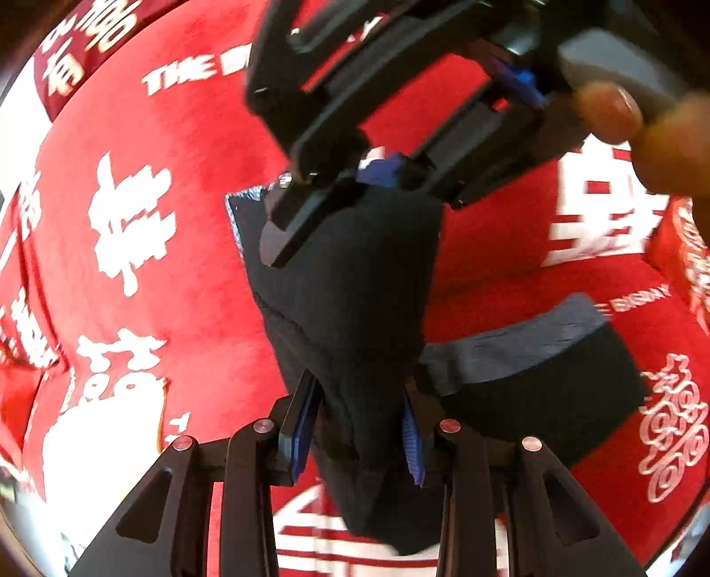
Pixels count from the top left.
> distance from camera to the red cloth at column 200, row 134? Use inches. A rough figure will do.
The camera is 10 inches from the red cloth at column 200, row 134.
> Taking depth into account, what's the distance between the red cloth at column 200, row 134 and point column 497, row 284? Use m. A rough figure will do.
0.43 meters or so.
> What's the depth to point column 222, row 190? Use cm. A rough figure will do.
Point column 222, row 190 sits about 29 centimeters away.
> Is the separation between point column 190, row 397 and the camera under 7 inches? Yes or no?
no
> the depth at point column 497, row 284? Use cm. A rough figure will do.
Maybe 34 centimeters.
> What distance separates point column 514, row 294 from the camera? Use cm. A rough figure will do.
Approximately 32 centimeters.
